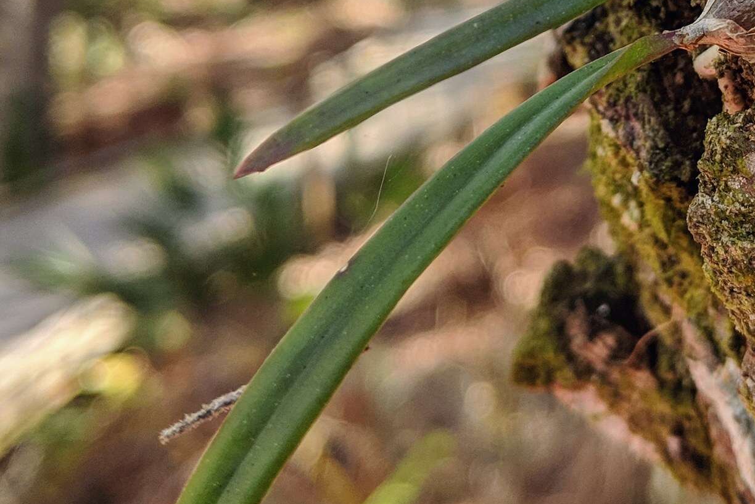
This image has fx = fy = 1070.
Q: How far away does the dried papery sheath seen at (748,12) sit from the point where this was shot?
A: That's 136 mm.
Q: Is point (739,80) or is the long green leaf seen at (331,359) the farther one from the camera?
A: It's point (739,80).
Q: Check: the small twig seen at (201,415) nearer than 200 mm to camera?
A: yes
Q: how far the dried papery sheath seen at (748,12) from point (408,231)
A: Somewhere around 52 mm.
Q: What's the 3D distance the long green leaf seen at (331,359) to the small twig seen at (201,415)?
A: Approximately 24 mm.
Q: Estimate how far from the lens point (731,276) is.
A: About 147 mm from the camera.
